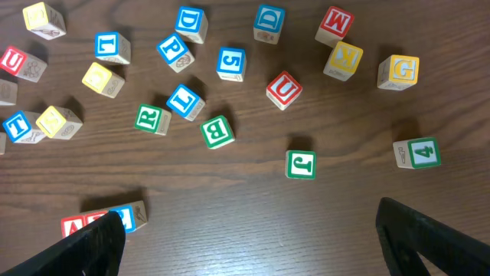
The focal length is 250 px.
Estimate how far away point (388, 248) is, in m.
0.088
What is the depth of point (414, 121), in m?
0.295
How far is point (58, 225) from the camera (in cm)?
32.1
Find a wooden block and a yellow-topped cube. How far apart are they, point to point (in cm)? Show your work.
Wooden block: pixel (101, 80), depth: about 29.8 cm
Yellow-topped cube: pixel (342, 64), depth: about 27.7 cm
Offset in the image plane: about 28.3 cm
Depth offset = 29.8 - 27.7 = 2.1 cm
Distance = sqrt(offset in the image plane^2 + depth offset^2) = sqrt(28.3^2 + 2.1^2) = 28.4 cm
